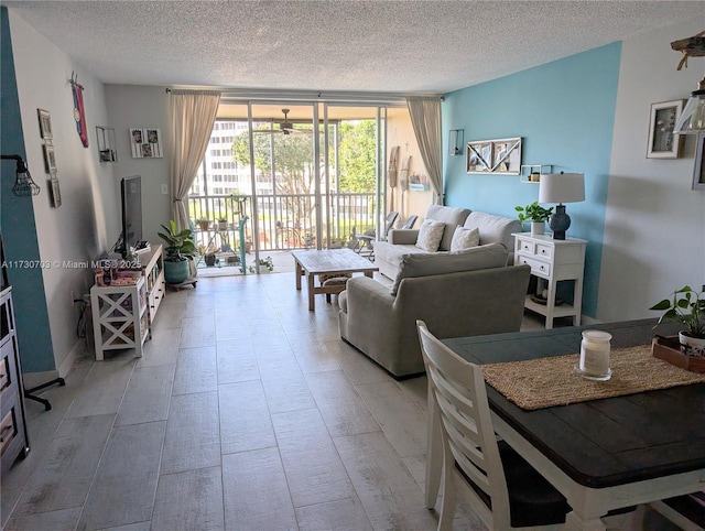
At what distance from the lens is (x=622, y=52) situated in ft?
12.5

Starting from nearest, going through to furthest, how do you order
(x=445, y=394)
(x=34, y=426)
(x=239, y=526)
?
(x=445, y=394) < (x=239, y=526) < (x=34, y=426)

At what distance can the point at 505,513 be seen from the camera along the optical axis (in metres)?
1.41

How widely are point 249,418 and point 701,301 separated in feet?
7.55

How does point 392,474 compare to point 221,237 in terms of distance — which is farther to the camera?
point 221,237

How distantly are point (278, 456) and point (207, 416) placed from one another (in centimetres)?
64

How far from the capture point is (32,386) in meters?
3.21

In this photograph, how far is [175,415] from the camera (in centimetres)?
285

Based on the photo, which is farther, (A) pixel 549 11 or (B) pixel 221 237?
(B) pixel 221 237

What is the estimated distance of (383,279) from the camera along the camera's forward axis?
6.04 metres

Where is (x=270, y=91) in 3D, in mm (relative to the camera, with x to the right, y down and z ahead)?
(-1071, -2263, 6191)

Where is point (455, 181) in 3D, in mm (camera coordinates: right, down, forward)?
(1465, -1199, 6750)

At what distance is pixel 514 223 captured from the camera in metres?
4.97

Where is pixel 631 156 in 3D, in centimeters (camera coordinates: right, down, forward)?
(223, -87, 380)

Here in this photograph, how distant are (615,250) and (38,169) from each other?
4426 mm

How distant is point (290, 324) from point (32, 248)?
2156 millimetres

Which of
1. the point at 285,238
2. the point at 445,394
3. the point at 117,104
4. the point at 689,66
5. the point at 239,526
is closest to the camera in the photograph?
the point at 445,394

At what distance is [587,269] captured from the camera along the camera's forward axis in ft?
14.1

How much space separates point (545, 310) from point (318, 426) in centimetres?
255

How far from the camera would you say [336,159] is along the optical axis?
275 inches

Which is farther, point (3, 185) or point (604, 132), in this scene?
point (604, 132)

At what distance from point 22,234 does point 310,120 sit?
472 cm

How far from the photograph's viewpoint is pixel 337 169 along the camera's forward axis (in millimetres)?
6996
